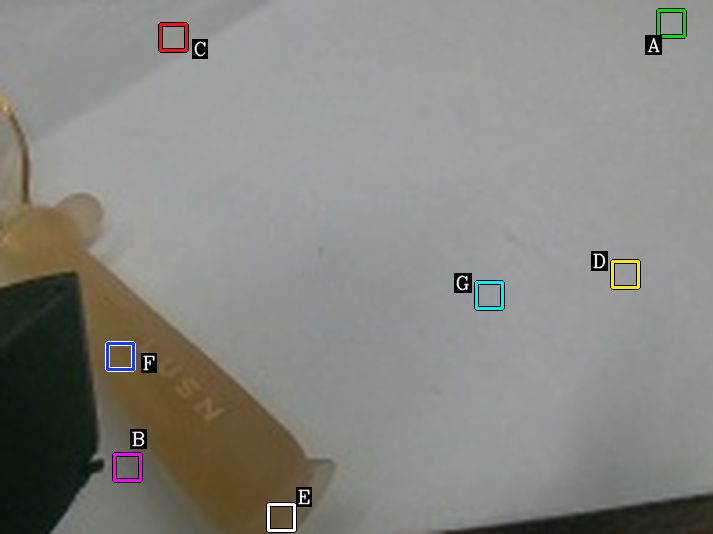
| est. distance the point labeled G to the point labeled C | 11.0 centimetres |
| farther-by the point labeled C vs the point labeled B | 7.1 centimetres |
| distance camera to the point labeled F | 13.2 centimetres |
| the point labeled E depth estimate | 12.0 centimetres |
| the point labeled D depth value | 16.8 centimetres |
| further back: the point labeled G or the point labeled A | The point labeled A |
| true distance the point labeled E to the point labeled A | 18.7 centimetres |
